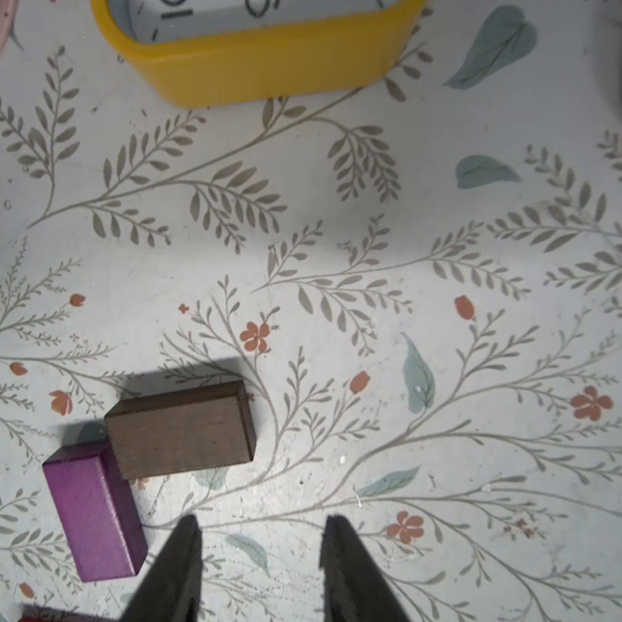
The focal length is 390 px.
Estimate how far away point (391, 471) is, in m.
0.172
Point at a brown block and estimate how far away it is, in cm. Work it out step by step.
Location: (186, 429)
Edge pixels: (111, 443), (251, 420)
Apparent span = sqrt((251 - 111)**2 + (443 - 420)**2) = 142 px
Real span ~ 6.1 cm
Distance = focal length * real span / apparent span = 390 * 6.1 / 142 = 16.8 cm
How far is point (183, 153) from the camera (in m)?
0.154
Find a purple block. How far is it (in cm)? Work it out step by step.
Location: (90, 491)
Edge pixels: (75, 445), (120, 577)
Apparent span = sqrt((120 - 75)**2 + (577 - 445)**2) = 139 px
Real span ~ 6.1 cm
Distance = focal length * real span / apparent span = 390 * 6.1 / 139 = 17.1 cm
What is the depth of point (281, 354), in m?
0.166
